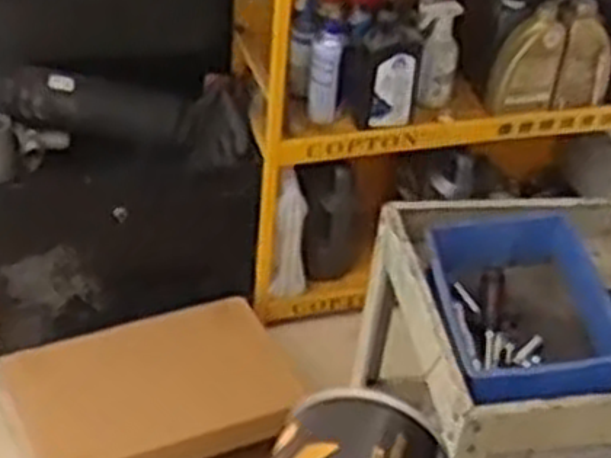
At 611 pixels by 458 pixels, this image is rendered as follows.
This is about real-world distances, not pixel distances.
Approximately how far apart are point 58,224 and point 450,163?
2.583 ft

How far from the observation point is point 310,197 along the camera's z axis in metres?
2.130

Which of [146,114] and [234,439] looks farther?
[146,114]

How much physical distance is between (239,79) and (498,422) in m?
1.179

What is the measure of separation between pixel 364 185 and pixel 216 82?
355mm

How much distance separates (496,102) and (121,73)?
721 millimetres

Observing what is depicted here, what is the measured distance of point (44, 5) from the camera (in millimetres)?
1819

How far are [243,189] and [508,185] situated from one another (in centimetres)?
85.6

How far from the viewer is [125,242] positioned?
204.0 centimetres

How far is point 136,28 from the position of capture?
73.66 inches

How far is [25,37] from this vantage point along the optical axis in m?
1.883

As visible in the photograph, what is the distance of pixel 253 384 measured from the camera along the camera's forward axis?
204.3cm

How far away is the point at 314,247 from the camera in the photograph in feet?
7.242

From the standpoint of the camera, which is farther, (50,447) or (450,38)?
(450,38)

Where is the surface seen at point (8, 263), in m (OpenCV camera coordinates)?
(-0.541, 0.065, 1.978)

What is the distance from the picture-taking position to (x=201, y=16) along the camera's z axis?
1928mm

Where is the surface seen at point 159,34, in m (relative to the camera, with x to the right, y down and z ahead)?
(-0.251, -0.333, 1.899)

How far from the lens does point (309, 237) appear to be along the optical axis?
2194mm

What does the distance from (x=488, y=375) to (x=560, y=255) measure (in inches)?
8.66

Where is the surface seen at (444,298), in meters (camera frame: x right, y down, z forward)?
(0.155, 0.078, 1.194)
